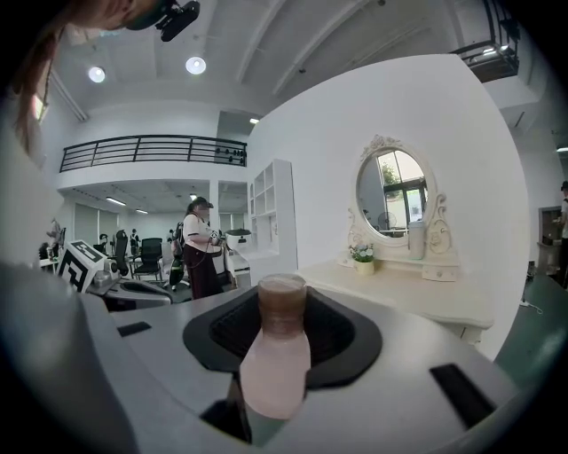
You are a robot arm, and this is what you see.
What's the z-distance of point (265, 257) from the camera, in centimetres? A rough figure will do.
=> 140 cm
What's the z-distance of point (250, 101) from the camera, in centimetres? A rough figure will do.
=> 371 cm
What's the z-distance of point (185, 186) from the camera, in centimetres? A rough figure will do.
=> 346 cm
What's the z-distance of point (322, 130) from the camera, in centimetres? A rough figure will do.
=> 114 cm
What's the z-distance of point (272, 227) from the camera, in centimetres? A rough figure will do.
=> 210 cm
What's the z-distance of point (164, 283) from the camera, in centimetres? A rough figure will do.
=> 200 cm
